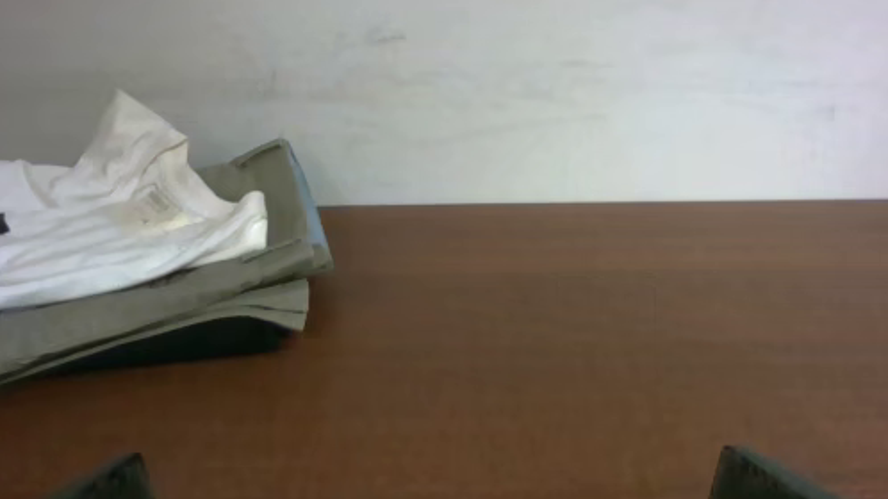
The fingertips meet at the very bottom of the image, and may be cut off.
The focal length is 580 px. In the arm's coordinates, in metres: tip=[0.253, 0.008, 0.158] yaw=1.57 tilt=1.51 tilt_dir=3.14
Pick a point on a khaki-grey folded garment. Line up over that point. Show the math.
Khaki-grey folded garment: pixel (134, 312)
Where the gripper would land: below the image
Gap right in the image ≈ -0.198 m
Gap up in the image ≈ 0.250 m
Image right, in the arm's axes = (cos(yaw), sin(yaw)) = (cos(1.57), sin(1.57)) = (0.001, 1.000)
Image up, in the arm's axes = (-sin(yaw), cos(yaw)) = (-1.000, 0.001)
Move = gap right × image right + gap up × image up = -0.198 × (0.001, 1.000) + 0.250 × (-1.000, 0.001) = (-0.250, -0.198) m
New position = tip + move = (0.253, 0.008) + (-0.250, -0.198) = (0.003, -0.190) m
Length of the move = √((-0.250)² + (-0.198)²) = 0.319 m
Lined up before moving (within 0.02 m)? 0.319 ≥ 0.02, so no
